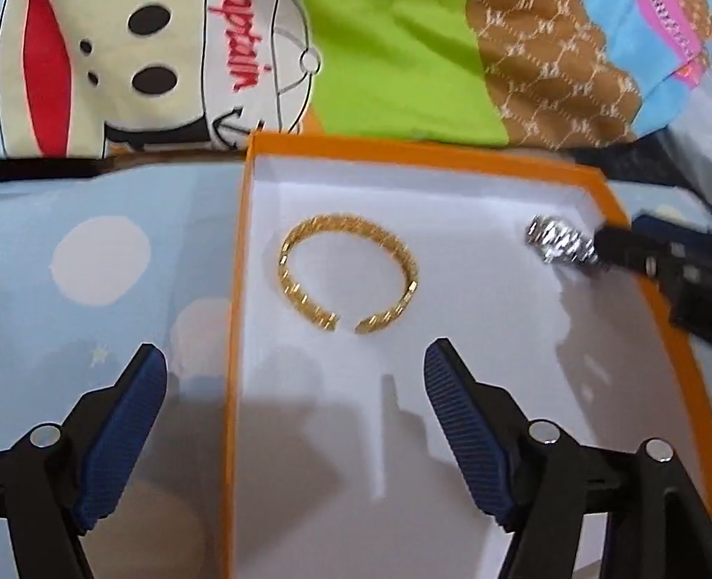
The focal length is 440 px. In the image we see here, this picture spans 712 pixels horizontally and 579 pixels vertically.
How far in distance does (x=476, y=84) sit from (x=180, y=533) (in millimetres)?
335

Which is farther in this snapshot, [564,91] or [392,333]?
[564,91]

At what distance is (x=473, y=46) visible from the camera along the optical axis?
28.1 centimetres

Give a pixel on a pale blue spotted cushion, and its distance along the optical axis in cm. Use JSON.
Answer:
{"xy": [10, 280], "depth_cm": 14.7}

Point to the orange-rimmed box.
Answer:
[239,337]

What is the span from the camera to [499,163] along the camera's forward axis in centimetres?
21.2

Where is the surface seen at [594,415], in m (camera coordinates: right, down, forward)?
(0.110, 0.060, 0.172)

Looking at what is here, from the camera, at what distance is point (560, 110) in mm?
311

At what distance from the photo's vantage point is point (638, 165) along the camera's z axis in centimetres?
39.3

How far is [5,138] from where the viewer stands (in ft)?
0.625

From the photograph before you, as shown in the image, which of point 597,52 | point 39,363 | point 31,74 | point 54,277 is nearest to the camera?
point 39,363

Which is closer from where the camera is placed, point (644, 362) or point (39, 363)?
point (39, 363)

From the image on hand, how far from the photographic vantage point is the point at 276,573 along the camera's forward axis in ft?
0.382

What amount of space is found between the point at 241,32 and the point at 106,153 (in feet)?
0.378

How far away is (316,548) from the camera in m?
0.124

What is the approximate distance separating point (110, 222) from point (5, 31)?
0.501ft

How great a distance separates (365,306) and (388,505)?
0.261ft

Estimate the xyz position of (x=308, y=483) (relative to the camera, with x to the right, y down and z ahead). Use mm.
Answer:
(-14, 64, 134)

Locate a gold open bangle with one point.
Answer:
(347,277)

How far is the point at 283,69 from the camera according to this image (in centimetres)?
24.9
